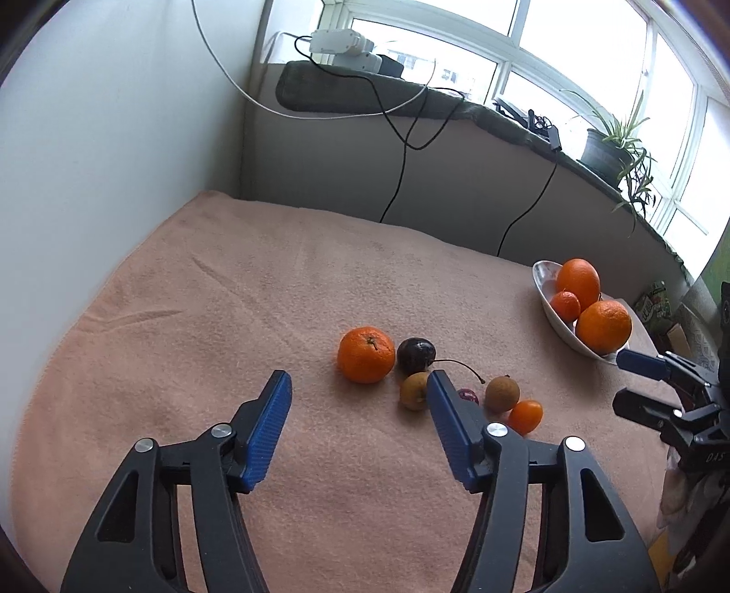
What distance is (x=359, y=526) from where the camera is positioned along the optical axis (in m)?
0.109

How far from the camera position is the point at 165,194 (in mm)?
237

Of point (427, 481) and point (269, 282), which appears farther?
point (269, 282)

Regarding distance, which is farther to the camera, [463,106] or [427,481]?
[463,106]

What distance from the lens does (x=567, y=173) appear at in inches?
15.40

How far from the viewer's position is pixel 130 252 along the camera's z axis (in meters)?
0.201

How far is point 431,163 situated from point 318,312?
34.1 cm

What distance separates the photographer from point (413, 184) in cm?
43.4

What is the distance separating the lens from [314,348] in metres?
0.190

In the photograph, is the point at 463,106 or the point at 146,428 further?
the point at 463,106

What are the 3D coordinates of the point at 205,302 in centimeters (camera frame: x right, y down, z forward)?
(-11.9, 0.0, 19.3)

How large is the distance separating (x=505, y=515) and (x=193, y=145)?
39.6cm

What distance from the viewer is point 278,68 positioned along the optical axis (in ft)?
1.025

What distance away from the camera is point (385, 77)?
0.327 m

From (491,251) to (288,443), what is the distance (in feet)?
1.686

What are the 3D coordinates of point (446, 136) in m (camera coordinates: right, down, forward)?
(0.141, -0.268, 0.378)

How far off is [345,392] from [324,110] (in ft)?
1.332
